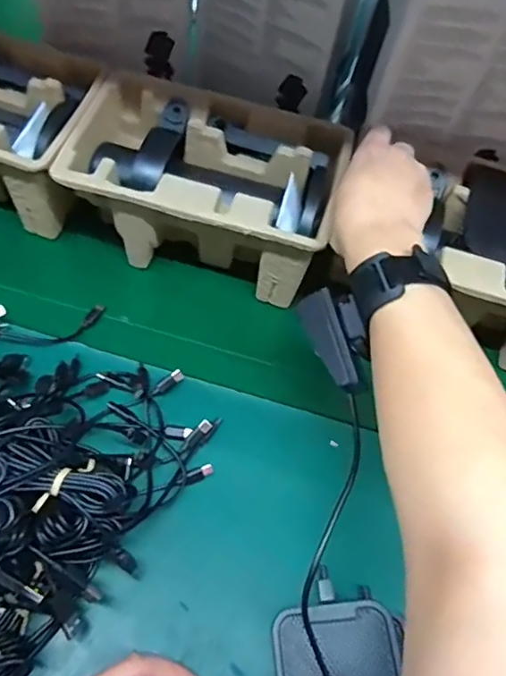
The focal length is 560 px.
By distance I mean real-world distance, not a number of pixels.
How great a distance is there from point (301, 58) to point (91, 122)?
0.694 ft

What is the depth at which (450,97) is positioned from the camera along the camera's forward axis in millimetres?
479

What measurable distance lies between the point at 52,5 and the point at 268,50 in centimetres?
21.3

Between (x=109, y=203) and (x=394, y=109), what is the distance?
10.13 inches

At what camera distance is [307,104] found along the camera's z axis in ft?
1.861

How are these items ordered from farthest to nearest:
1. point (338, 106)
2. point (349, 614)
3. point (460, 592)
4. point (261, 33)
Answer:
point (338, 106), point (261, 33), point (349, 614), point (460, 592)

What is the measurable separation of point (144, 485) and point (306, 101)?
402 mm

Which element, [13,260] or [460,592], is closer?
[460,592]

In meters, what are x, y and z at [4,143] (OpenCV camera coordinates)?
(-0.204, -0.159, 0.451)

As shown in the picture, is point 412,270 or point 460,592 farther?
point 412,270

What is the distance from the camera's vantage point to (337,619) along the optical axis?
37.7cm

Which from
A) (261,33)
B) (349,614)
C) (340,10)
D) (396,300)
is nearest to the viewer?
(396,300)

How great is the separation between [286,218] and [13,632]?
0.354 meters

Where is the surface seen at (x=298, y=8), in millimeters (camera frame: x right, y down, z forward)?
(40, -294, 502)

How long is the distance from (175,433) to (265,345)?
0.177m

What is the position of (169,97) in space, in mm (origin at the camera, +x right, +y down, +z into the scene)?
(-75, -213, 494)

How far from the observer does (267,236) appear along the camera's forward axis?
0.428 metres

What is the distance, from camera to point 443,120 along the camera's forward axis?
0.498 meters

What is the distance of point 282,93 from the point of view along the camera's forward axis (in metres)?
0.572

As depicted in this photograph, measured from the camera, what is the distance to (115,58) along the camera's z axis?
58.4cm

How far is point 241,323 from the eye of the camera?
583mm

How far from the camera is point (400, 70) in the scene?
45.5cm
